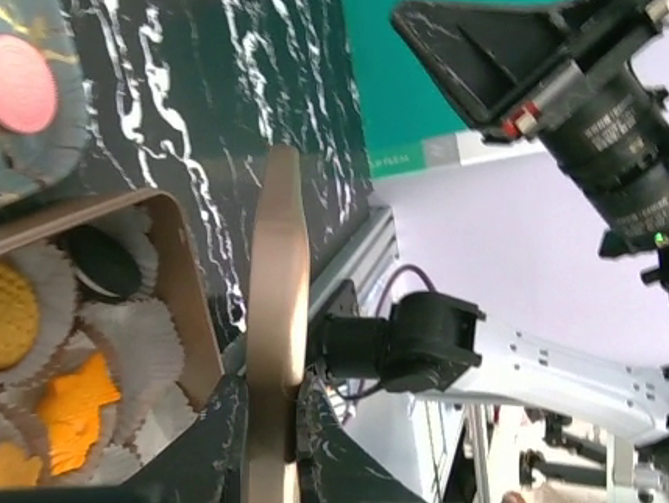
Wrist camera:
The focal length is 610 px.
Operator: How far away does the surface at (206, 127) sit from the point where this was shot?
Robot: 17.8 in
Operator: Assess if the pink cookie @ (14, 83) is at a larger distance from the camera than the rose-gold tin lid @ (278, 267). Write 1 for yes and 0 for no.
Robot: 1
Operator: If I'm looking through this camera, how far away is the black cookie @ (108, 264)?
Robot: 12.3 in
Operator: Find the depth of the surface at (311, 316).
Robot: 23.7 in
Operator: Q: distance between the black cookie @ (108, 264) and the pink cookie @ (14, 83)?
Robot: 3.8 in
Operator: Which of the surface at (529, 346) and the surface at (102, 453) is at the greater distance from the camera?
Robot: The surface at (529, 346)
